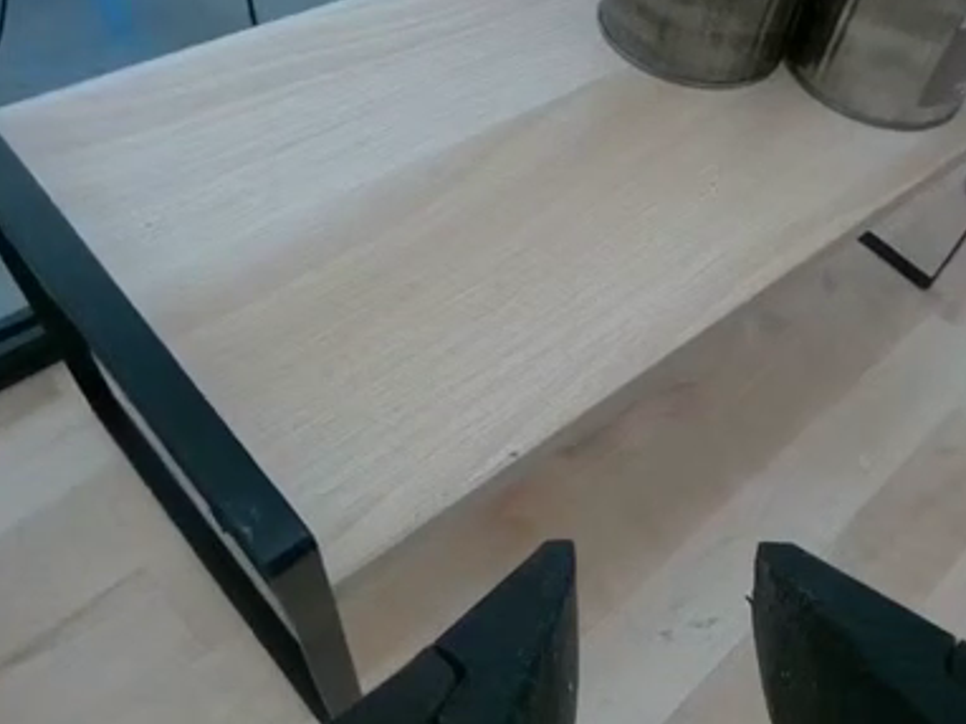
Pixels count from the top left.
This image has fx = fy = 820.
Operator: Estimate the left/right move needed to align the gripper with the black frame rail @ 236,520.
Robot: 3.1 inches to the left
Operator: How far forward until the jaws are level with the black frame rail @ 236,520?
Robot: 1.8 inches
